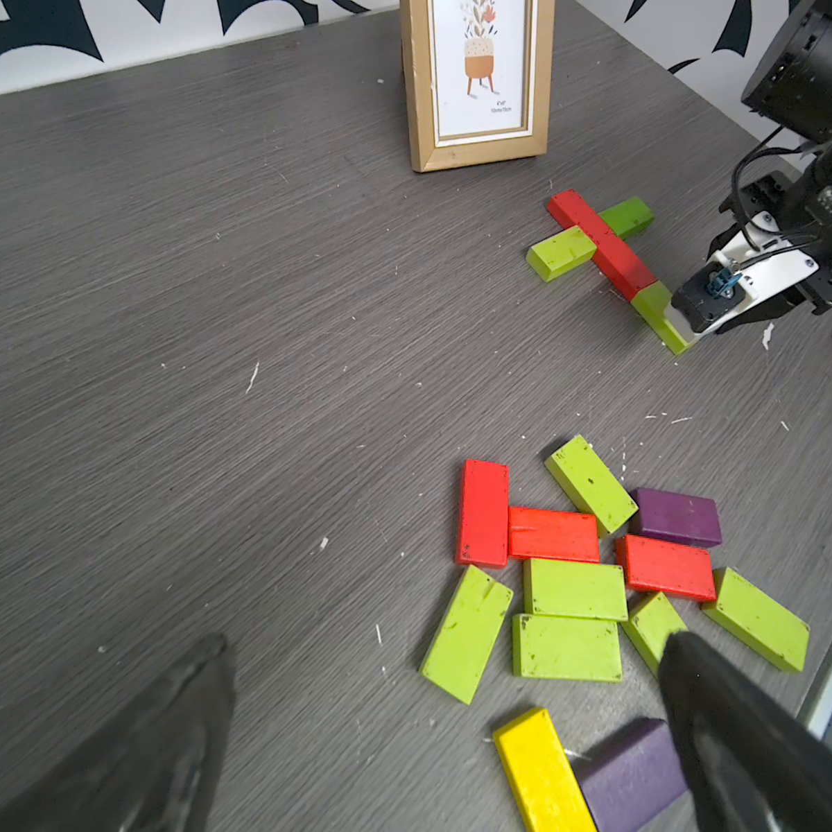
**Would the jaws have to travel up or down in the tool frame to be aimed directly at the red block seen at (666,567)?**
Shift down.

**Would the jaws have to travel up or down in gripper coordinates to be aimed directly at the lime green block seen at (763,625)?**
You'd move down.

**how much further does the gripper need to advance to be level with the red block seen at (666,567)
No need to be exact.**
6 inches more.

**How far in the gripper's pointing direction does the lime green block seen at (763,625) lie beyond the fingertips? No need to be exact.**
5 inches from the fingertips.

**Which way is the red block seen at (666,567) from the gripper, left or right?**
The answer is right.

